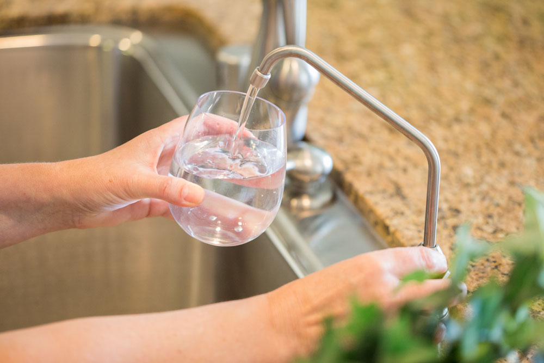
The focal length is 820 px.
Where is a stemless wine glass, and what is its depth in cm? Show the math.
Pixel: (230, 168)
Endpoints: (225, 245), (237, 92)
Apparent size = √((237 - 225)² + (245 - 92)²) = 153 px
True size ≈ 11.8 cm
Distance from the camera = focal length · true size / apparent size = 820 · 11.8 / 153 = 63.2 cm
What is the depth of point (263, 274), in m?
0.816
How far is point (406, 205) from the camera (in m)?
0.806
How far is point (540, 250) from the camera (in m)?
0.437
